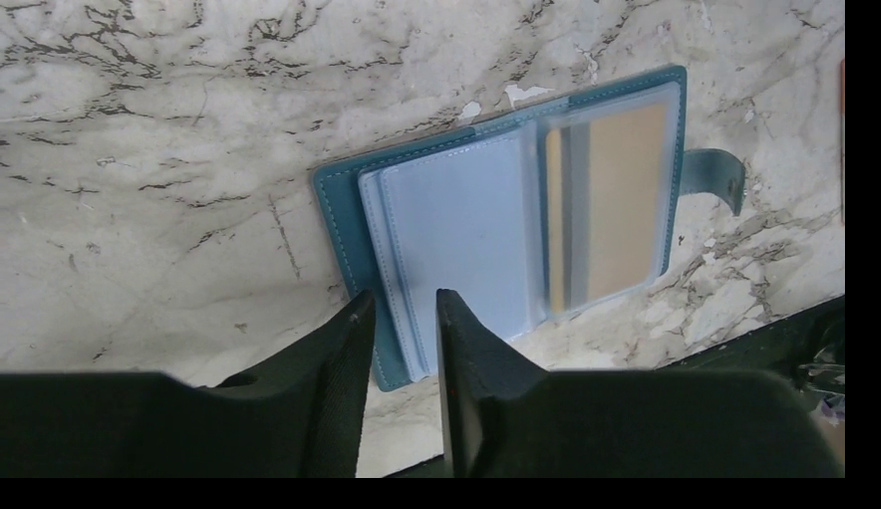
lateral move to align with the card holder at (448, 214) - right: 16 millimeters
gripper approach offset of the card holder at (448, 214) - 28 millimeters
